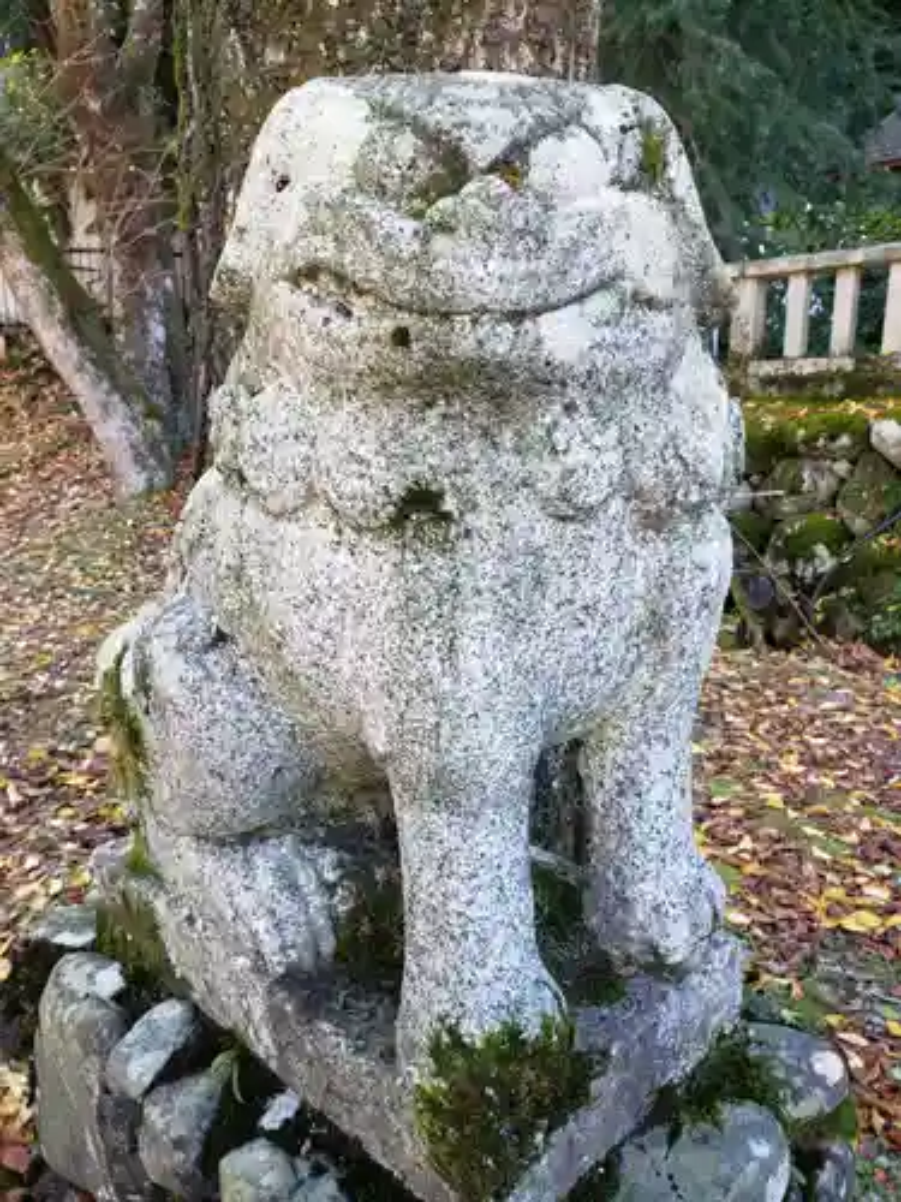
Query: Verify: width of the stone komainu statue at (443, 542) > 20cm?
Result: Yes
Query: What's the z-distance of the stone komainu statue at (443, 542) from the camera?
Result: Approximately 129.6cm
